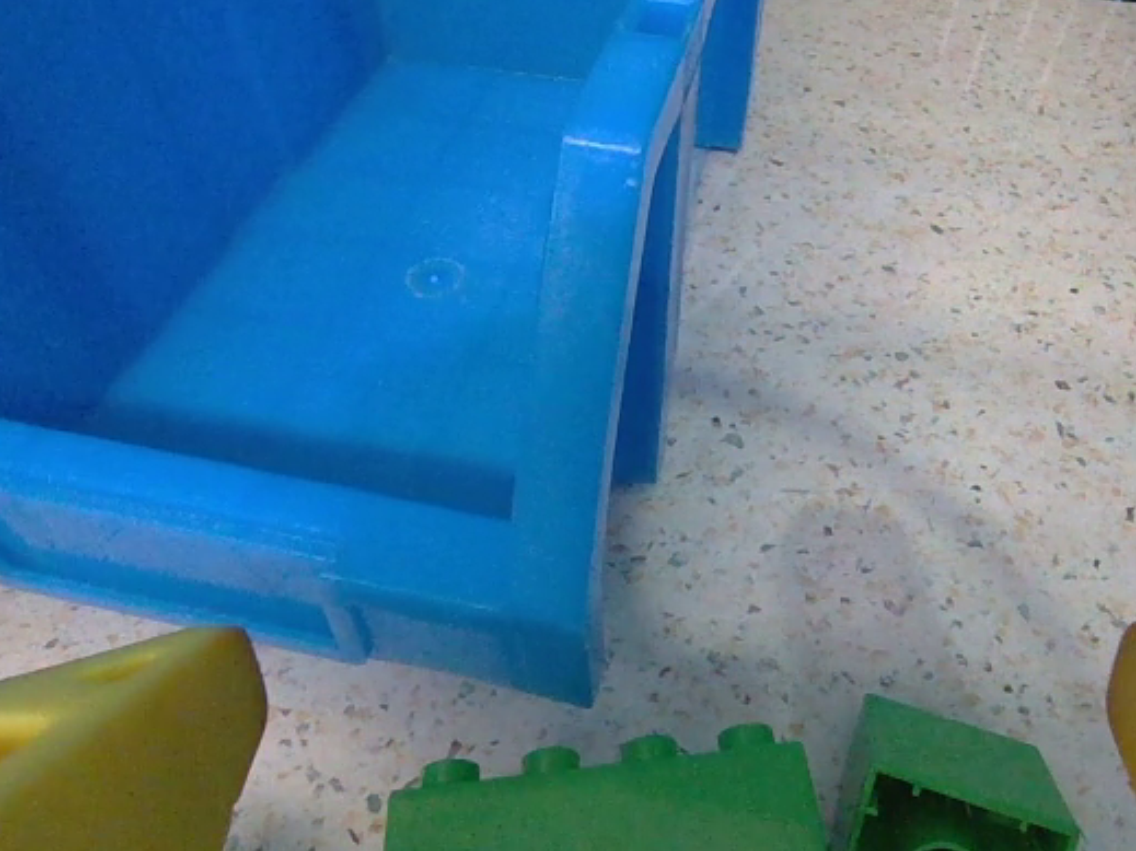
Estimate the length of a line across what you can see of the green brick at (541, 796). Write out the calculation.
Physical span ~ 6.3 cm
Edge pixels: (392, 796), (815, 796)
Apparent span = 815 - 392 = 423 px
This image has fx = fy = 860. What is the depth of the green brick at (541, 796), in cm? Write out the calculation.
Depth = focal length * physical span / apparent span = 860 * 6.3 / 423 = 12.8 cm
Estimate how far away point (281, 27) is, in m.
0.254
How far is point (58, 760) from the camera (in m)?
0.065
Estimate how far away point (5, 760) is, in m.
0.064
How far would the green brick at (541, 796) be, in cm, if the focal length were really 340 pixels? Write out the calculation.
Depth = focal length * physical span / apparent span = 340 * 6.3 / 423 = 5.1 cm
